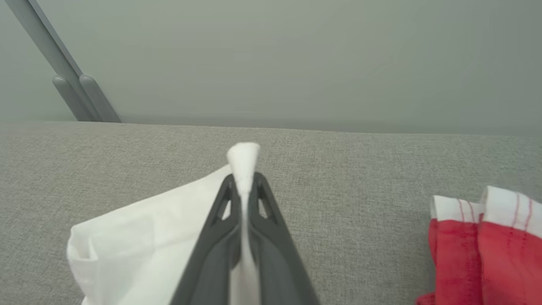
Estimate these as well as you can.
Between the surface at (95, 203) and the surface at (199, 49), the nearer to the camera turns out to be the surface at (95, 203).
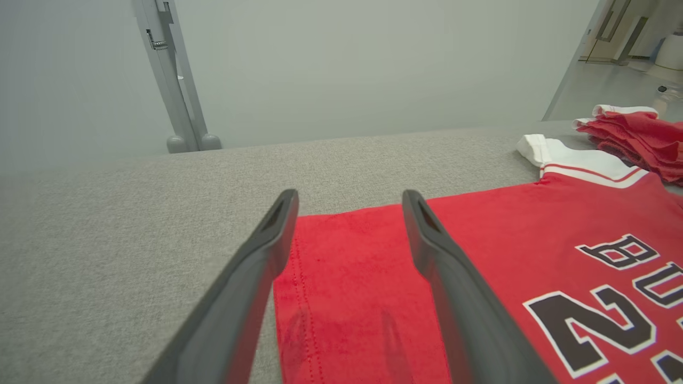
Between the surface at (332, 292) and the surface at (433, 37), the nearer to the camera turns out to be the surface at (332, 292).
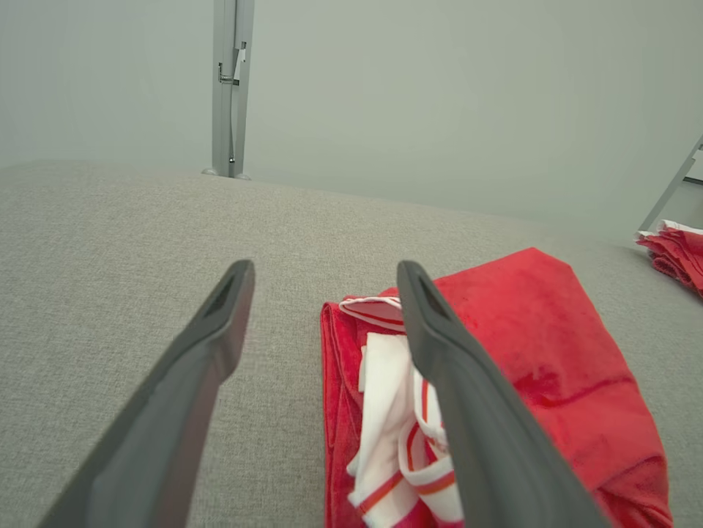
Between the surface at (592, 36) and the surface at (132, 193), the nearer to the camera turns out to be the surface at (132, 193).
